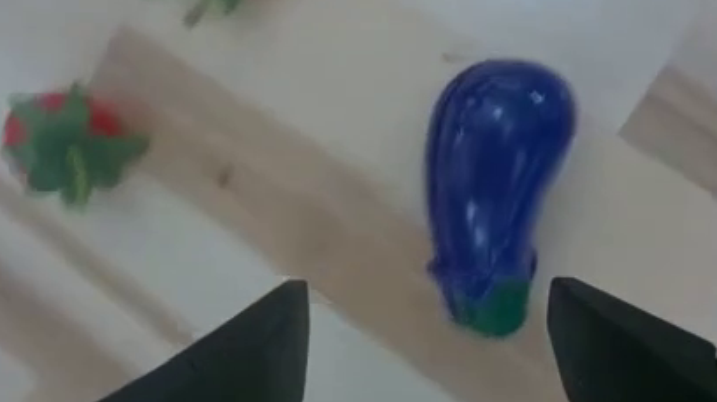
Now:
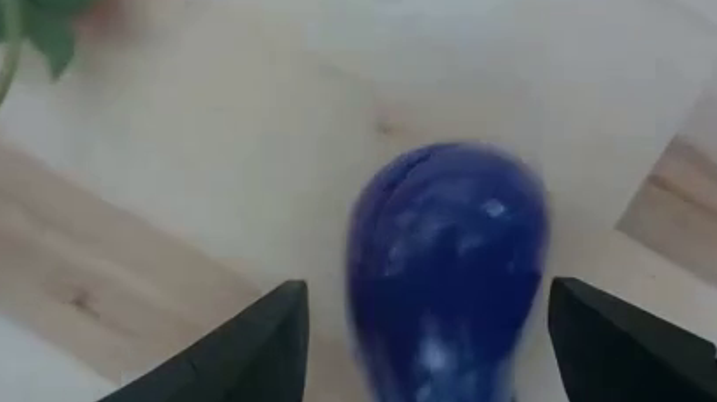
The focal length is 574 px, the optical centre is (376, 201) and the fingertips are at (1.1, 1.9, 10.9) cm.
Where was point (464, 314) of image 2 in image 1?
[503, 178]
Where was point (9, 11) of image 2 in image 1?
out of view
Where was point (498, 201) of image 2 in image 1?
[538, 94]
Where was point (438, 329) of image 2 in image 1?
[484, 189]
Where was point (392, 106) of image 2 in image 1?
[462, 41]
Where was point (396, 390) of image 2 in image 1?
[448, 232]
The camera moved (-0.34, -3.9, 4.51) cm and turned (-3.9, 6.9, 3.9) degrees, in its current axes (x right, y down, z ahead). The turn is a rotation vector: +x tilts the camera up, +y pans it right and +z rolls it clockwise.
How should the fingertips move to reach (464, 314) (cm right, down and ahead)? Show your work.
Match in image 1: (503, 178)
Lens distortion: small
With the camera's turn undone = (503, 178) rotated by (3.9, -6.9, -3.9) degrees = (429, 133)
Shift in y = 133 − 314 = -181 px
Pixels from centre = 133 − 201 = -68 px
Depth = (focal length × move down − pixels from centre × move ahead) / shift = (574 × (-3.9) − (-68) × 4.51) / (-181) = (-2238.6 − (-306.68)) / (-181) = -1931.92 / (-181) = 10.7 cm
Right of the camera = (x − centre x) × depth / focal length = (464 − 376) × 10.7 / 574 = 1.6 cm
Down from the camera = (y − centre y) × depth / focal length = (314 − 201) × 10.7 / 574 = 2.1 cm
Offset = (right, down, depth) − fingertips = (1.6, 2.1, 10.7) − (1.1, 1.9, 10.9) = (0.5, 0.2, -0.2) cm
Would closing now pinch that exact spot? yes
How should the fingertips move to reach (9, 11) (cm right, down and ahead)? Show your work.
Match in image 1: out of view, so can't triangulate
Depth ≈ 10.2 cm
Right of the camera = (x − centre x) × depth / focal length = (9 − 376) × 10.2 / 574 = -6.5 cm
Down from the camera = (y − centre y) × depth / focal length = (11 − 201) × 10.2 / 574 = -3.4 cm
Offset = (right, down, depth) − fingertips = (-6.5, -3.4, 10.2) − (1.1, 1.9, 10.9) = (-7.6, -5.3, -0.7) cm
Would closing now pinch that exact spot? no
